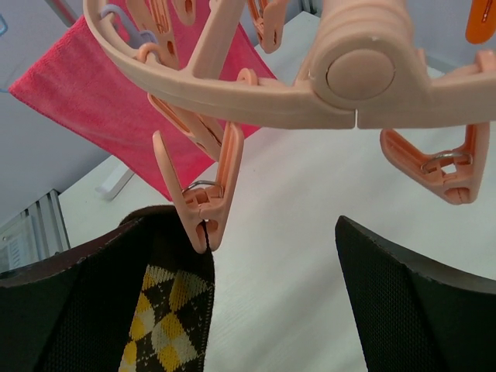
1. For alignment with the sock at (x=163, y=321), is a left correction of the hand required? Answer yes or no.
yes
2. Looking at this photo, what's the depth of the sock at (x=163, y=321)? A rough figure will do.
Close to 15 cm.
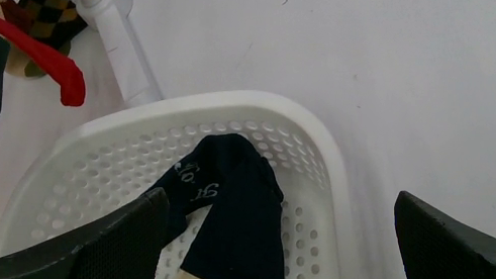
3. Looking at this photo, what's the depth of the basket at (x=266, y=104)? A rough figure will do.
Close to 23 cm.
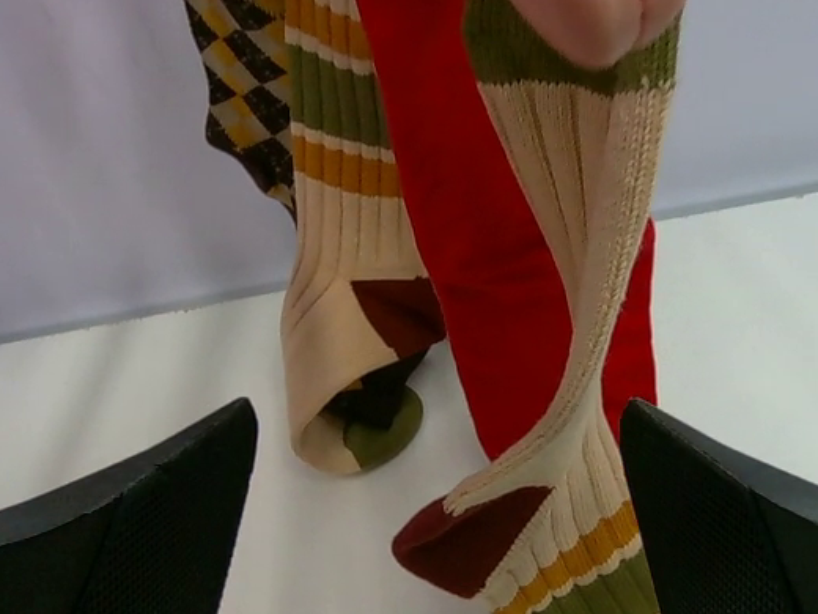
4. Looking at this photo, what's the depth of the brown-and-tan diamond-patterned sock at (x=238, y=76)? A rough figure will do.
Close to 29 cm.
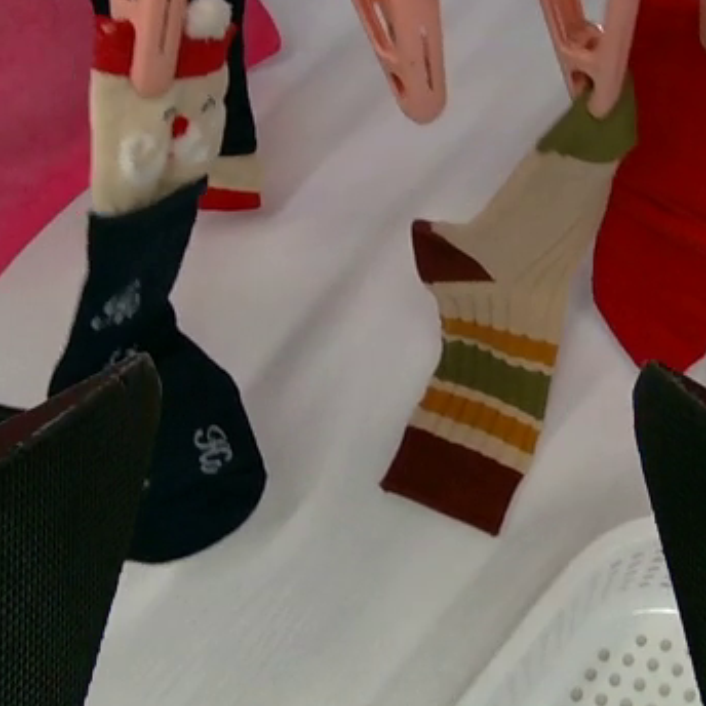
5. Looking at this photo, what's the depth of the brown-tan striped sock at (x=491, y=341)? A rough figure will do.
Close to 45 cm.
